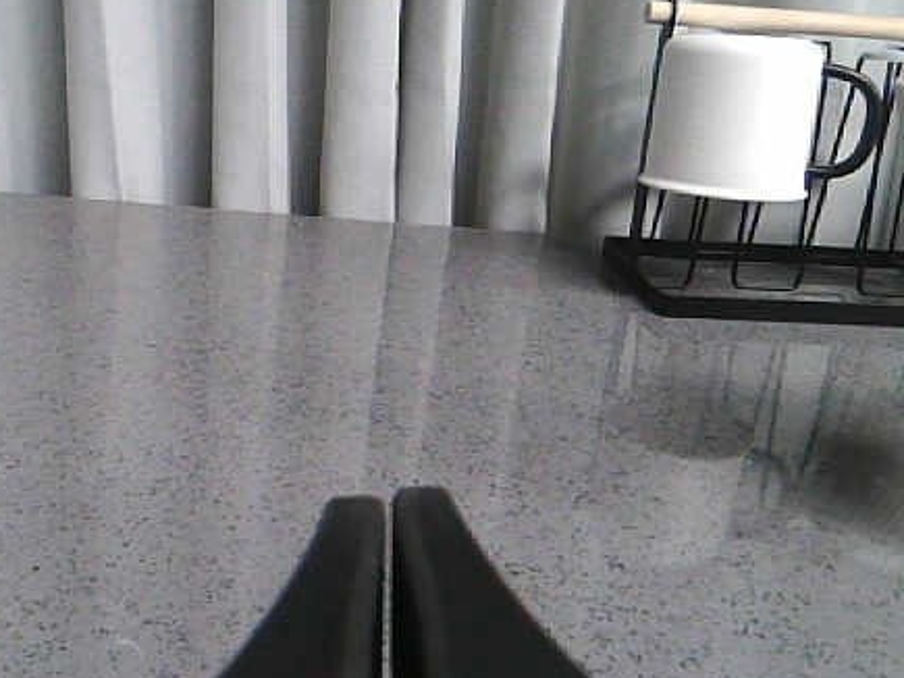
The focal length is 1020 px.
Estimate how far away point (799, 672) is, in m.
0.31
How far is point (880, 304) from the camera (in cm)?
63.4
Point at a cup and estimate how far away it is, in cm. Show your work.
Location: (734, 94)
Edge pixels: (653, 108), (879, 129)
Span in the image = sqrt((879 - 653)^2 + (129 - 108)^2) = 227 px
Physical span: about 13.0 cm
Distance from the camera = focal length * physical span / span in the image = 1020 * 13.0 / 227 = 58.4 cm
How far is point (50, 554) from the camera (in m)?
0.33
